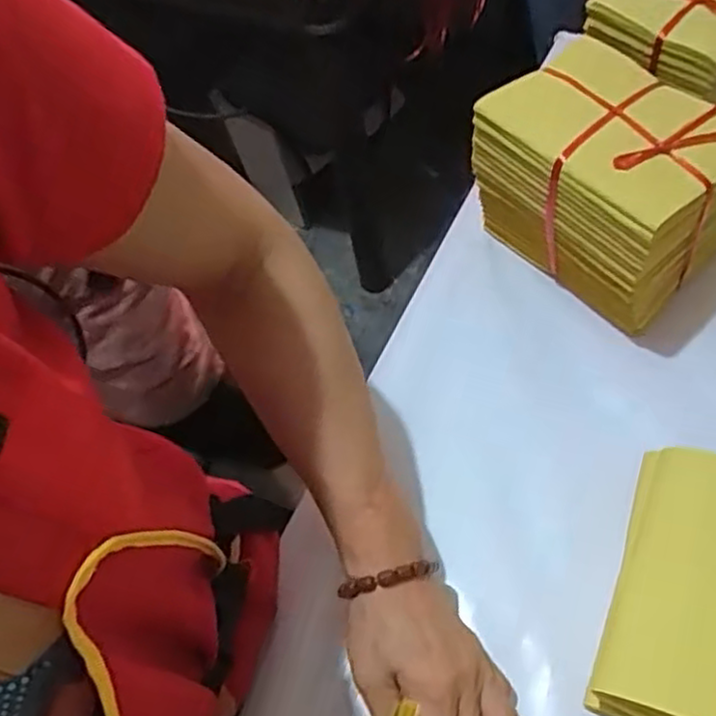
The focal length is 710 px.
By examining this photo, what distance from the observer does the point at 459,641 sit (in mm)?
368

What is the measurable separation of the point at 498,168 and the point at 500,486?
9.92 inches

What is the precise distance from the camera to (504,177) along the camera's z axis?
0.514 meters

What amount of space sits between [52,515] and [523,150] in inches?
14.62

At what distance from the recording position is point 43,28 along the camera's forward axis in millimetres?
241

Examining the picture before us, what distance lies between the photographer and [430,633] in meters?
0.357

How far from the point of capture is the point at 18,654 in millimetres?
221

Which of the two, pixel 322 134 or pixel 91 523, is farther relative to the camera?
pixel 322 134

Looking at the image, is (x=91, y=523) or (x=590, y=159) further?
(x=590, y=159)

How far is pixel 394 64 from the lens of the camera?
1684 millimetres

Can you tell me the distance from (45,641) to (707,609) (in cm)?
31.7

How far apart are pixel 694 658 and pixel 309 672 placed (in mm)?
242

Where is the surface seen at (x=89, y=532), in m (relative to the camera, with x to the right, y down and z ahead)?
(-0.078, 0.054, 0.231)

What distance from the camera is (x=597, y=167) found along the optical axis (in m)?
0.444

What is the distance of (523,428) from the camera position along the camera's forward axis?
562mm

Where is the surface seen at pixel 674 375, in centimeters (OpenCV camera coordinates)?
(23.9, 1.4, 49.3)

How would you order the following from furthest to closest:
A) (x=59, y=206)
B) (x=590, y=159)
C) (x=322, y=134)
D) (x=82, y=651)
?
(x=322, y=134) → (x=590, y=159) → (x=59, y=206) → (x=82, y=651)

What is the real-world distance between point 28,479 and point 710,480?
0.355 meters

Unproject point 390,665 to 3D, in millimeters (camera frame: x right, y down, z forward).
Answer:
(19, 156, 350)

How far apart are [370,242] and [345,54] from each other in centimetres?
42.7

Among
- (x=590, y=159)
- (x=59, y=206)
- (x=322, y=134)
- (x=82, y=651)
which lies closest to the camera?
(x=82, y=651)

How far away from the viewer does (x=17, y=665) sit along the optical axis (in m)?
0.221
